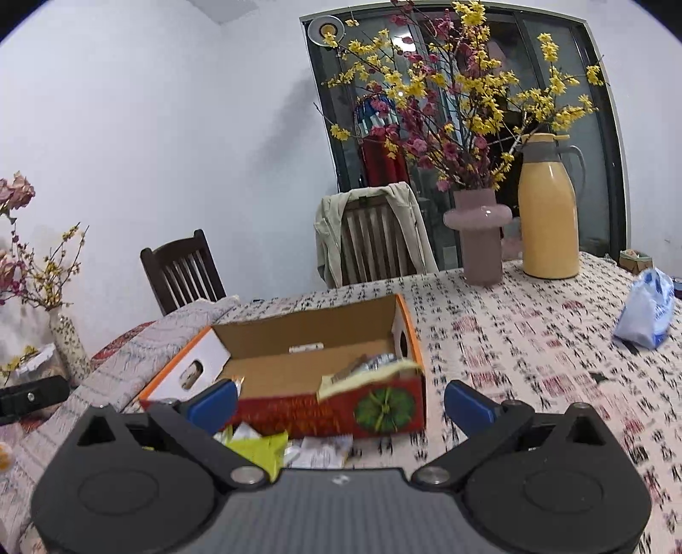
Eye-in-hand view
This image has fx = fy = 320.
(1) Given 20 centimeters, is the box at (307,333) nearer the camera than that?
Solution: No
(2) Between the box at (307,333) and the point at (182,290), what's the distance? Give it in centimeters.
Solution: Roughly 87.3 centimeters
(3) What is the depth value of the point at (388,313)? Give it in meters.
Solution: Roughly 0.492 meters
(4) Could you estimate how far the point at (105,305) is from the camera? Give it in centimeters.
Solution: Roughly 78.2 centimeters
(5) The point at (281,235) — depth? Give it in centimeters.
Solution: Roughly 200.3 centimeters
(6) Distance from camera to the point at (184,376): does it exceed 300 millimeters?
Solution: Yes
